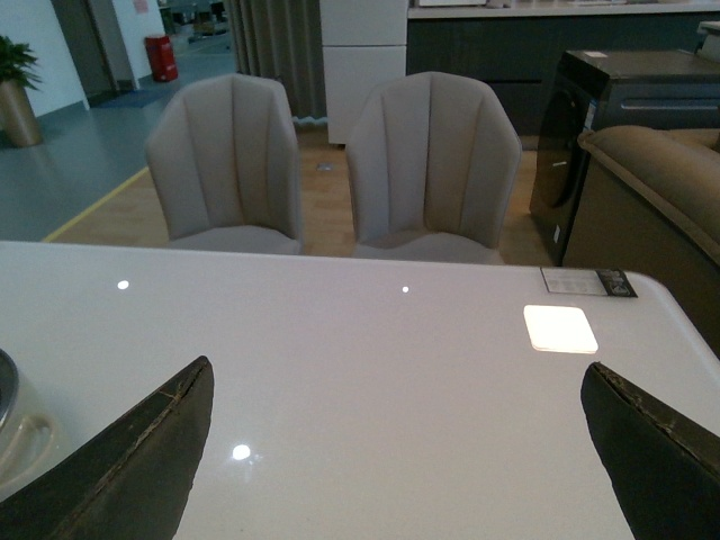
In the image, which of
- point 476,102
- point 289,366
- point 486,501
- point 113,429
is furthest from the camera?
point 476,102

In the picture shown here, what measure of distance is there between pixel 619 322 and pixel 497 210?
583 mm

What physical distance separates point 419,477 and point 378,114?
94.3 cm

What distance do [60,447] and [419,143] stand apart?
104.2cm

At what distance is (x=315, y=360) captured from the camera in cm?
59.4

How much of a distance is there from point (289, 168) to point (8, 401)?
965 mm

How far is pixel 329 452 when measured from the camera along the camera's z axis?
469mm

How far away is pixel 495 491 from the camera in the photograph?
1.414 feet

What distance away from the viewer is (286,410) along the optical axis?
52.0cm

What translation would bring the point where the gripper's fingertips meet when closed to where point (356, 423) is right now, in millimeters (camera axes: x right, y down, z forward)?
(-13, 144, 402)

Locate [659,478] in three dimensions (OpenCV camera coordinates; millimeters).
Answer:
(52, 36, 78)

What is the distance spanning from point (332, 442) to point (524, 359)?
0.919ft

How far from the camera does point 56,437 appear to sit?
37.5 centimetres

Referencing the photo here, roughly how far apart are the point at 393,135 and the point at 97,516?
47.26 inches

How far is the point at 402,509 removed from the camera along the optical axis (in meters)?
0.415

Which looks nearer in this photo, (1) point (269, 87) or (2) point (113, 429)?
(2) point (113, 429)

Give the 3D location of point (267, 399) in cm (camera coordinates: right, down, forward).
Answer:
(-11.1, 14.9, 53.4)

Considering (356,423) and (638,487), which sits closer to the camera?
(638,487)

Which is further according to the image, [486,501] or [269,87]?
[269,87]

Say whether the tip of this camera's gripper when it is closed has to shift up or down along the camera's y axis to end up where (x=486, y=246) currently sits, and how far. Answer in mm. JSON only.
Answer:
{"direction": "up", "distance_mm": 103}

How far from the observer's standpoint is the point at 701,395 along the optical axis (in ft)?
1.775

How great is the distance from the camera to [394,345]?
0.617 metres

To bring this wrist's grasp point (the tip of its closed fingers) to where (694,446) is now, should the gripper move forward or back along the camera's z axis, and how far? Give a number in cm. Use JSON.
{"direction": "back", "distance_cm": 2.7}

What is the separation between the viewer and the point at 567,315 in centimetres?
66.8

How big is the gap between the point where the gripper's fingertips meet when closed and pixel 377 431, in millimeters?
420

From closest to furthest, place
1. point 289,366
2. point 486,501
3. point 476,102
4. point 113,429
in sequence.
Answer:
point 113,429 < point 486,501 < point 289,366 < point 476,102

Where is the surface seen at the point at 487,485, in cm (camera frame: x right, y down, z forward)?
(12.5, 20.6, 43.6)
